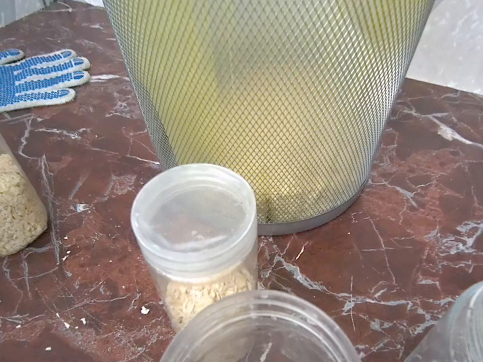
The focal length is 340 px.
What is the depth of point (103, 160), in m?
0.347
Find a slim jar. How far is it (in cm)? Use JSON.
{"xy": [195, 209], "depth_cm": 15.2}
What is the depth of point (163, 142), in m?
0.262
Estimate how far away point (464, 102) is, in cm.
43.1
